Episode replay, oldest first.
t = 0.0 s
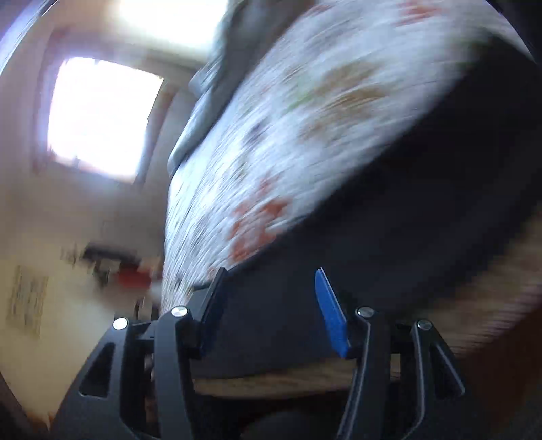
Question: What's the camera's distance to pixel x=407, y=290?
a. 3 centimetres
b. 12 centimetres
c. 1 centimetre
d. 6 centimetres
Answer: b

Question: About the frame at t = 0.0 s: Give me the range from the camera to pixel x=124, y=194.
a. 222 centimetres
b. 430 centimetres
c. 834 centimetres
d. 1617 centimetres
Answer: a

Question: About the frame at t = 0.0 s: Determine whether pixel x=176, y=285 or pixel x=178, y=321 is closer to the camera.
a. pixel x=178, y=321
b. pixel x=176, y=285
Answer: a

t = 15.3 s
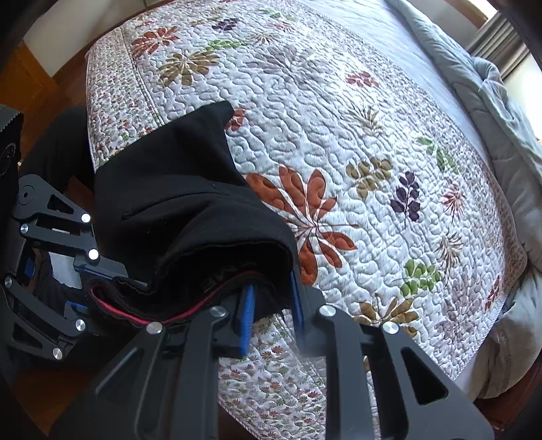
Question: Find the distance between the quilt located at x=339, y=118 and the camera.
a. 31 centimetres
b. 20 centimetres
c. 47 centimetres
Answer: a

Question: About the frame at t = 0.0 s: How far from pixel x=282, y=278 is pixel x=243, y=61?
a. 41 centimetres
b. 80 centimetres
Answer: b

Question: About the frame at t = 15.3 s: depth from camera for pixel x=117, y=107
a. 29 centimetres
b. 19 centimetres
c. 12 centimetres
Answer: a

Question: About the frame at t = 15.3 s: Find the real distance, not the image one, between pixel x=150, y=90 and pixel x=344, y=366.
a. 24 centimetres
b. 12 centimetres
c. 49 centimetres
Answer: c

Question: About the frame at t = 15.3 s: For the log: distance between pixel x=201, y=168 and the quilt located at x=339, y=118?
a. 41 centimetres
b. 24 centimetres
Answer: b

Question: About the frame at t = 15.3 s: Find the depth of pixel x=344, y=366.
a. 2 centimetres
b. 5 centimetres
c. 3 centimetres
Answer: b

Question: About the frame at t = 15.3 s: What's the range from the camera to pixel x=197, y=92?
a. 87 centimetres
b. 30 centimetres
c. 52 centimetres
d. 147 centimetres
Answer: b

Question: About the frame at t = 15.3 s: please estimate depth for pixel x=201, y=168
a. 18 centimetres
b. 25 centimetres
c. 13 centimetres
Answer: b

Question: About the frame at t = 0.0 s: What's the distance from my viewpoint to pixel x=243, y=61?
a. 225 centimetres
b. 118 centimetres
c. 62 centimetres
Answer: c

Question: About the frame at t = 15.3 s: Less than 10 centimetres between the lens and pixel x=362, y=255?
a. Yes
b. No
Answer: b

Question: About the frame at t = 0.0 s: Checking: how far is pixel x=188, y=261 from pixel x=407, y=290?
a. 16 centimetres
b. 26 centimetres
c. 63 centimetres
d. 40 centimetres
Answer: c

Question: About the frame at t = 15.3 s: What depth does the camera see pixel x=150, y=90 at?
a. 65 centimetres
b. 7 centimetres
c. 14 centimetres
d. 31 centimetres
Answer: d

